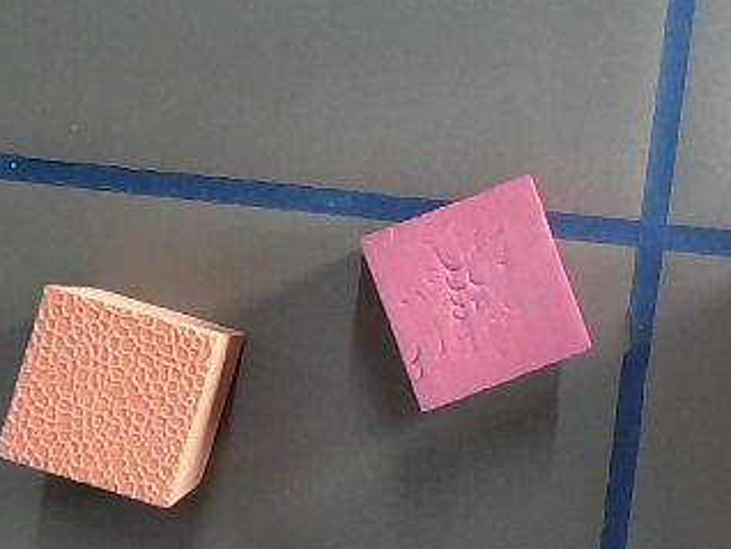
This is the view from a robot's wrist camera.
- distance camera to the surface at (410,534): 40.3cm
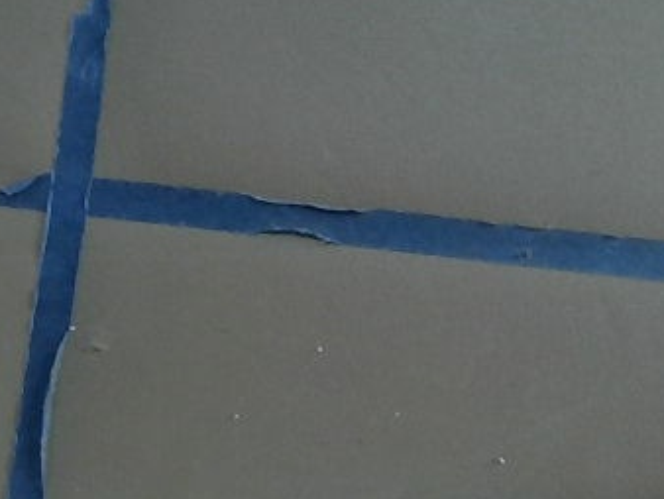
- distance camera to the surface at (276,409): 22.0cm
